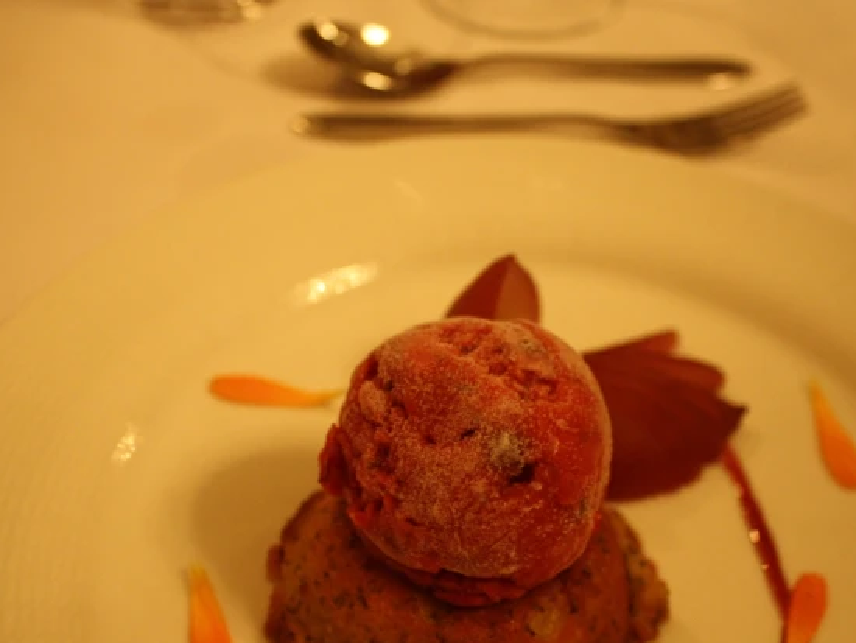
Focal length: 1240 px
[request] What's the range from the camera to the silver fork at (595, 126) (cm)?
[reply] 40.0 centimeters.
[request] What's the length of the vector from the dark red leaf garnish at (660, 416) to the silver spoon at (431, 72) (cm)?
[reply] 17.1 centimeters.
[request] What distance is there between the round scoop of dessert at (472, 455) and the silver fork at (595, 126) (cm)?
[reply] 19.4 centimeters.
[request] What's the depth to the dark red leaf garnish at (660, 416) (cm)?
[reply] 30.9 centimeters.
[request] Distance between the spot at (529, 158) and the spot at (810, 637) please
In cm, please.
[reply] 16.4 centimeters.
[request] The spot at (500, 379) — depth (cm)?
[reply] 24.5 centimeters.
